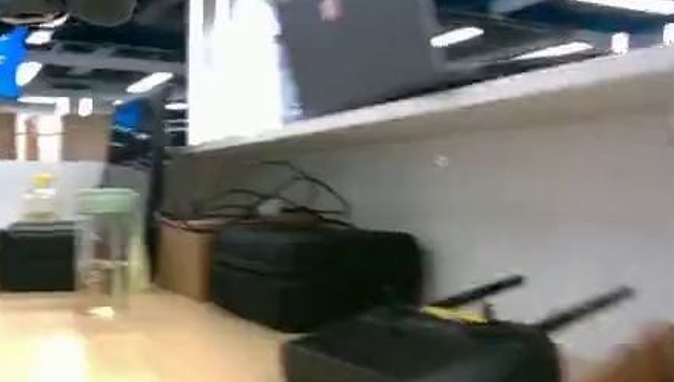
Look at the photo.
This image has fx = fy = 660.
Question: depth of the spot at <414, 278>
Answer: about 624 mm

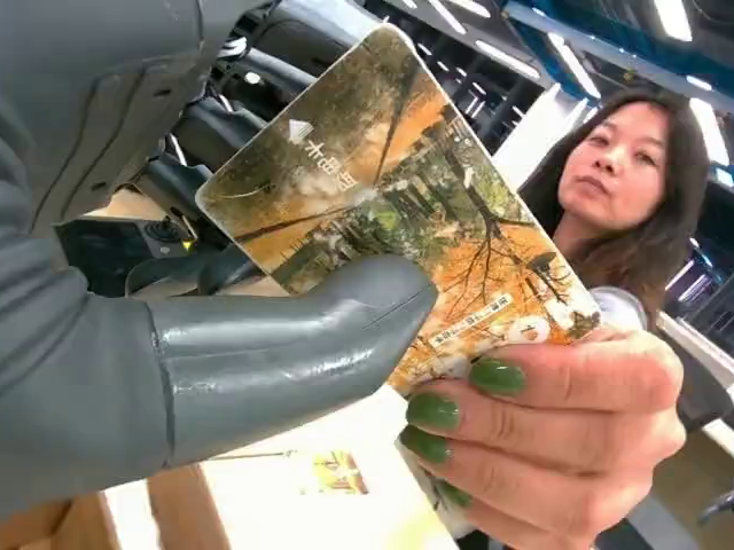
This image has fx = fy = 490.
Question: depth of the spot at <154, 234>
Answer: about 522 mm

